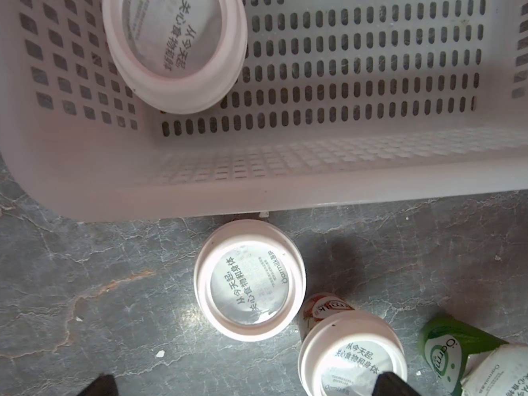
Which image half, right or left, should the arm drop a lid in so it is on the other side from the part of the basket located at <403, 99>?
Left.
Counting pixel columns from the left edge, does the basket located at <403, 99> come before the middle column?
No.
